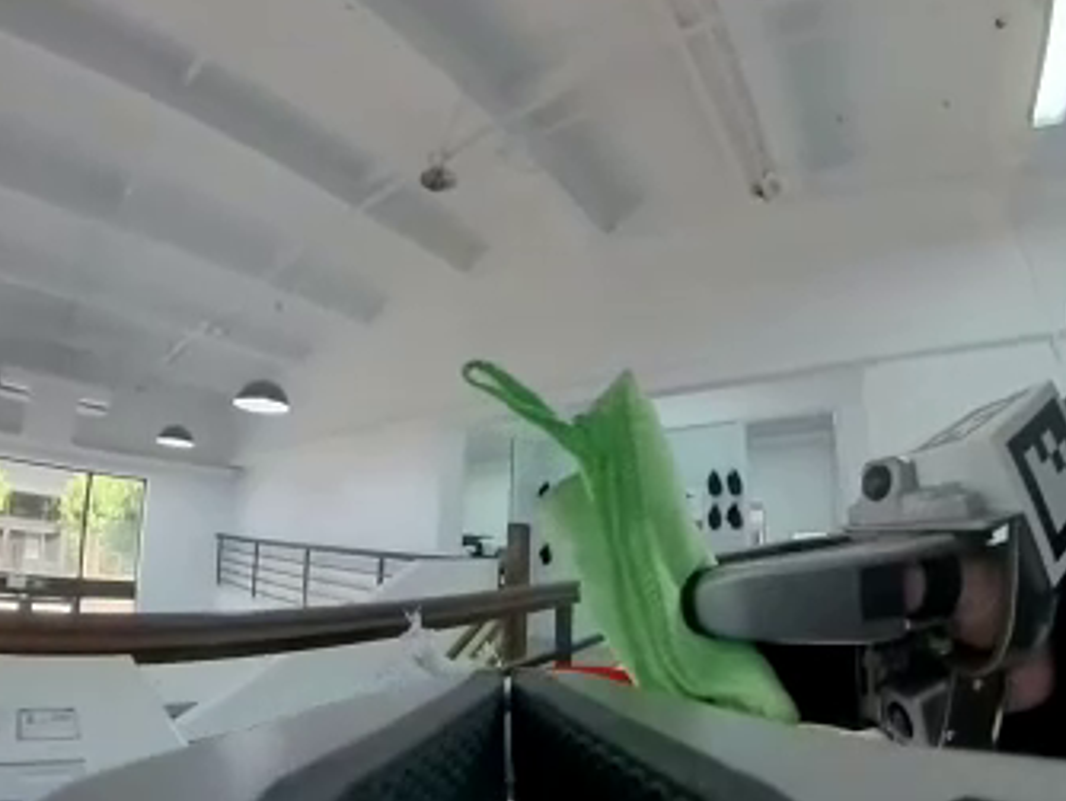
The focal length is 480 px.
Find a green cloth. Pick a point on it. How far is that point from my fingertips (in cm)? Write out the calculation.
Where the fingertips would meet: pixel (535, 660), depth ≈ 11.0 cm
Green cloth: pixel (623, 528), depth ≈ 16.1 cm
Ahead = object depth - fingertip depth = 16.1 - 11.0 = 5.1 cm
Right of the fingertips ≈ 3.4 cm
Down from the fingertips ≈ -2.3 cm
Total distance = √(ahead² + right² + down²) = √(5.1² + 3.4² + (-2.3)²) = 6.5 cm
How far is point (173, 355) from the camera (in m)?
4.87
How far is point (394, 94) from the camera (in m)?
2.50
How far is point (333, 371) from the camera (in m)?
5.20
